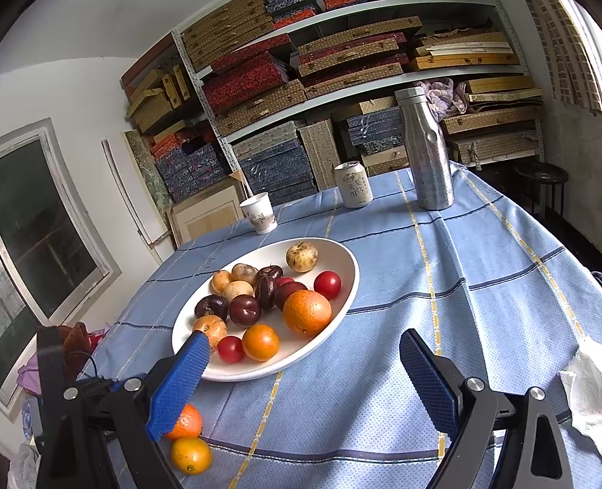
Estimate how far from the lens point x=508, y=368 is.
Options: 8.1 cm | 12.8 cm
12.8 cm
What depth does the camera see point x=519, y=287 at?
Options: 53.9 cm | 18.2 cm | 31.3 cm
18.2 cm
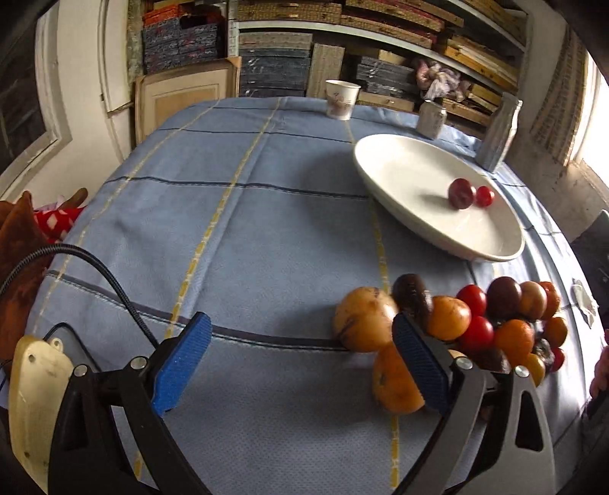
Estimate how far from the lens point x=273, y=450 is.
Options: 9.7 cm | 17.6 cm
9.7 cm
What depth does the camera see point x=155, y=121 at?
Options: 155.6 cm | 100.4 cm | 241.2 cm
100.4 cm
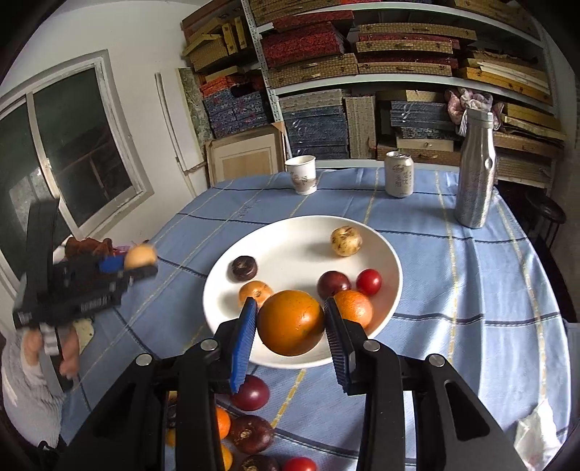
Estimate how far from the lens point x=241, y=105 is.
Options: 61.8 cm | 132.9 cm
132.9 cm
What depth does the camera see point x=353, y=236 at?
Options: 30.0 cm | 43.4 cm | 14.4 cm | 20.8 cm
30.0 cm
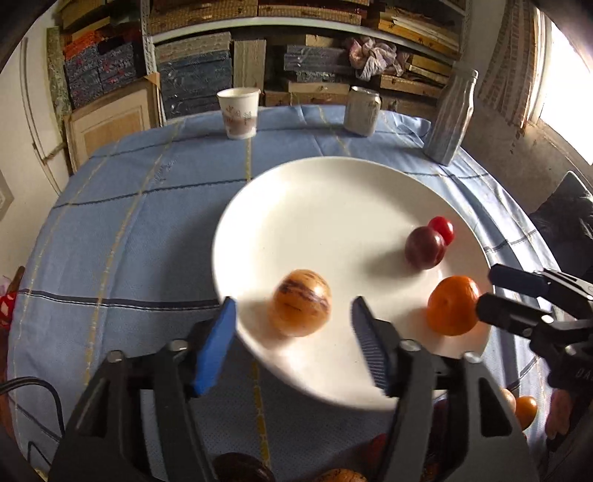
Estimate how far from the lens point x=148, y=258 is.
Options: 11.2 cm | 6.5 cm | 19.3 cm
19.3 cm
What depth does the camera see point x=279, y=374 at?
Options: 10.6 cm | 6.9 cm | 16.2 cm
10.6 cm
